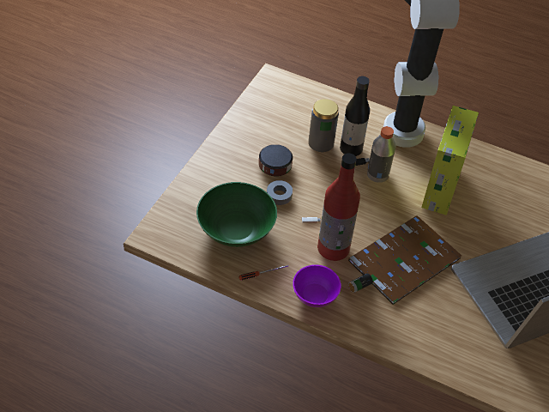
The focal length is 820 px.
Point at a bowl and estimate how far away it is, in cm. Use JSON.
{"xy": [316, 286], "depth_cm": 183.9}
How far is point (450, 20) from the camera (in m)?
1.837
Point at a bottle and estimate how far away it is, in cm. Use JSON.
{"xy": [382, 155], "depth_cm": 198.7}
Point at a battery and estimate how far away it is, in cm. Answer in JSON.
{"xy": [360, 282], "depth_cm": 182.7}
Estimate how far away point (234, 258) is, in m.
1.882
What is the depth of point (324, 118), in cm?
202.2
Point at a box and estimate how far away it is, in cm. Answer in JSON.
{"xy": [449, 160], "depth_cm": 186.7}
